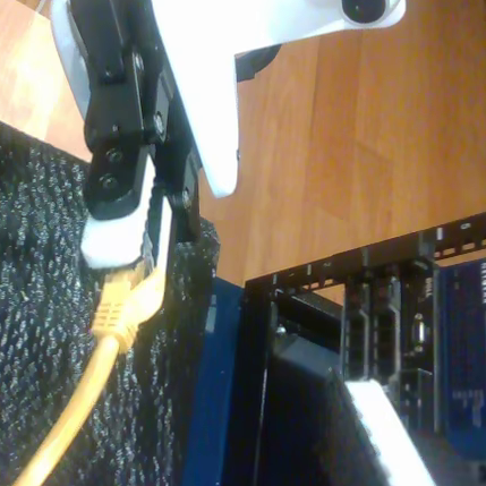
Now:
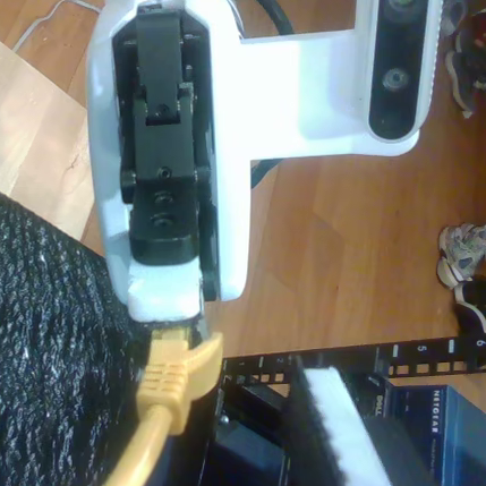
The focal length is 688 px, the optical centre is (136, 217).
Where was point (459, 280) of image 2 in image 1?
out of view
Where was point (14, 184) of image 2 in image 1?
[46, 130]
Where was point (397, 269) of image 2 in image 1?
[450, 187]
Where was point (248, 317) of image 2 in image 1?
[302, 254]
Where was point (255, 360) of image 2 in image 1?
[303, 269]
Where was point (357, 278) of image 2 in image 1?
[409, 201]
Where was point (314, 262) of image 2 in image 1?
[363, 191]
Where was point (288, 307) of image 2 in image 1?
[342, 239]
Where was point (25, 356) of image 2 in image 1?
[77, 286]
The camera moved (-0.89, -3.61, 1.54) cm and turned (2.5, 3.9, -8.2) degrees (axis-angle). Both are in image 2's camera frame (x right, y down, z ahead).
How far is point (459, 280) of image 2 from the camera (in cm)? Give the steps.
Same point in image 1: out of view, so can't triangulate
Depth by eye ≈ 266.8 cm
